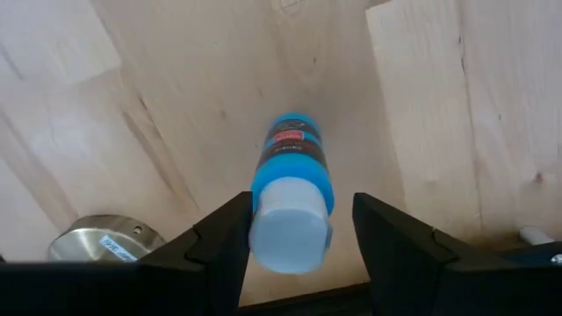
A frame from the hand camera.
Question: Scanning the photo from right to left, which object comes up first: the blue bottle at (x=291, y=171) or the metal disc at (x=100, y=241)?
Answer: the blue bottle

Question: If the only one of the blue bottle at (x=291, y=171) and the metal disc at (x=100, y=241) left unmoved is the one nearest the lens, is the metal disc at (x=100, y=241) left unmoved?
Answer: no

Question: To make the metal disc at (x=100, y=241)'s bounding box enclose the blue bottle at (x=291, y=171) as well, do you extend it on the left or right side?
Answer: right

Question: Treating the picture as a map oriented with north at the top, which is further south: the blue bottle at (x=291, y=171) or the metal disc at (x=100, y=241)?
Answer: the metal disc

